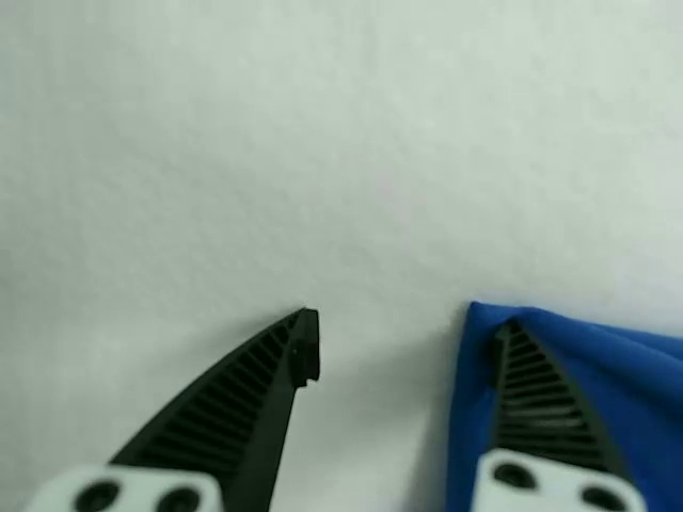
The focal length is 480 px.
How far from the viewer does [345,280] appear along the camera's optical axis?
0.456 ft

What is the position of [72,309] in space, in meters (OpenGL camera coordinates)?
(-0.077, -0.016, -0.139)

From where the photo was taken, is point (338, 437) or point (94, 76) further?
point (338, 437)

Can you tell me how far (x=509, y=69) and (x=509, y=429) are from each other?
88 mm

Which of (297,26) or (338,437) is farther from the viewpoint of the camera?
(338,437)

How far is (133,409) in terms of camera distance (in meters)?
0.147

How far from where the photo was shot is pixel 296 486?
0.154 metres

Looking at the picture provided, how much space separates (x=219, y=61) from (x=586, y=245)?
0.111m

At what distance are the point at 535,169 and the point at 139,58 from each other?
107 millimetres

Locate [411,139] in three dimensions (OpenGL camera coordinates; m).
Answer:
(0.019, 0.031, -0.128)

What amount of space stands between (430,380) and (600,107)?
0.089 meters

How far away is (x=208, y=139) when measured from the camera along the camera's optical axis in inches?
5.09

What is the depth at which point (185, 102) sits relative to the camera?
126 millimetres

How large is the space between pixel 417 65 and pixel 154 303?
3.86 inches

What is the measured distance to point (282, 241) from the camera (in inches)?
5.35

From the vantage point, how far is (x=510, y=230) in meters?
0.135

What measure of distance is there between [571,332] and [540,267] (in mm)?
20

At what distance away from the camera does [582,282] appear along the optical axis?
139mm

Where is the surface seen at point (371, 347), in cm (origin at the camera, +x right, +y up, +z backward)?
(0.9, -2.7, -14.3)

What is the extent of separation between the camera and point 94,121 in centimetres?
12.8
